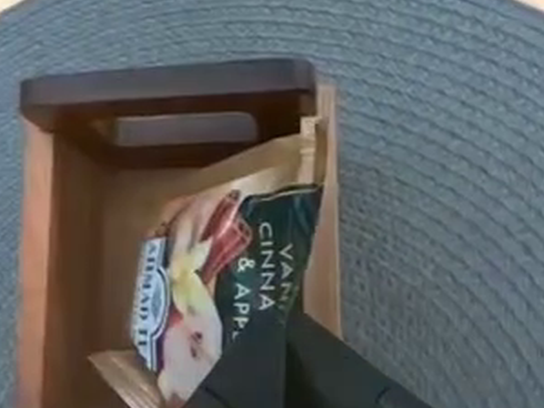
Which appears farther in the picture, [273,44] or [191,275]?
[273,44]

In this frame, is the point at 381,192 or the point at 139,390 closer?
the point at 139,390

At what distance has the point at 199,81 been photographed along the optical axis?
0.131 meters

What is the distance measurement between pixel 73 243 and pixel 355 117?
9.7 cm

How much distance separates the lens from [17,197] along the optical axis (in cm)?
19.7

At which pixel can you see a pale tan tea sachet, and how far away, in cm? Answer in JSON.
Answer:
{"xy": [206, 277], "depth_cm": 12.7}

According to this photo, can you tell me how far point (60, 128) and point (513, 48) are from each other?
5.58 inches

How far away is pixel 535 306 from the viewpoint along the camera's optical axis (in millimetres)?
177

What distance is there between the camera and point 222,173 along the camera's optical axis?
15.0cm

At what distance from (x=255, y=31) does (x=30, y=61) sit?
0.081m

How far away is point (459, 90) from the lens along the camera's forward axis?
19.4 cm

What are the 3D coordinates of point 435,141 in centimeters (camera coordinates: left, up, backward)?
(-5.1, 1.9, -19.1)

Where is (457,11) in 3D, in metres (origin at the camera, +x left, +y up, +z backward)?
(-0.059, 0.062, -0.200)

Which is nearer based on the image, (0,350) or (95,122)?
(95,122)

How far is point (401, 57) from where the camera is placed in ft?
0.649

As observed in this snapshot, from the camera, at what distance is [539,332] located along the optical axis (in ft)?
0.575

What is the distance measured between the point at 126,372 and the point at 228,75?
0.074 meters

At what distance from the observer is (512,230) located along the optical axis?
18.3 centimetres
